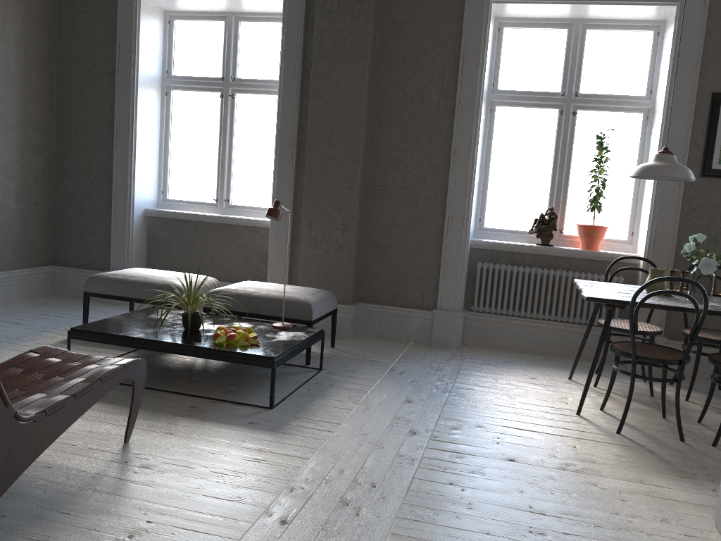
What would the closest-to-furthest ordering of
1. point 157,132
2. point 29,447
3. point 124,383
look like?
point 29,447, point 124,383, point 157,132

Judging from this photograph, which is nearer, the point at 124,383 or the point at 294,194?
the point at 124,383

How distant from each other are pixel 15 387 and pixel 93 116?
12.8ft

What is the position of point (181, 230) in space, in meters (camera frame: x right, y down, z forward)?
(-1.95, -0.38, 5.90)

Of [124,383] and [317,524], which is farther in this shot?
[124,383]

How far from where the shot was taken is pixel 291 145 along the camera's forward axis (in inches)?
209

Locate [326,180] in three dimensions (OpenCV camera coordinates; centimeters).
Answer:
(-50, -73, 510)

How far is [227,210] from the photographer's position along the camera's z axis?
234 inches

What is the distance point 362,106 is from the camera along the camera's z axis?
16.3 ft

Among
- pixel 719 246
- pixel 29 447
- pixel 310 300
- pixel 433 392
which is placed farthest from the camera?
pixel 719 246

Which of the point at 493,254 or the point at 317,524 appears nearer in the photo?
the point at 317,524

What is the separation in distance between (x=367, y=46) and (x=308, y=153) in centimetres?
97

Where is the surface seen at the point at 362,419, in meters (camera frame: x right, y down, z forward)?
(-0.13, 0.81, 3.39)

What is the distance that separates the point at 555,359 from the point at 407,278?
4.52 feet

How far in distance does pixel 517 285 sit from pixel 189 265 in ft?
10.0

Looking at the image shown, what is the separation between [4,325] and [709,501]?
479 cm

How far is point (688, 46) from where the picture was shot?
4567 millimetres

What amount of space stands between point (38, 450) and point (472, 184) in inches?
143

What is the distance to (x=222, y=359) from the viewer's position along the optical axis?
3.46 meters

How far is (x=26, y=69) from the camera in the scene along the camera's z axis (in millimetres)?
5454

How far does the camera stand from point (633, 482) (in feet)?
9.40

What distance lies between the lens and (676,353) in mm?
3620

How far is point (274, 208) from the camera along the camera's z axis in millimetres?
3922
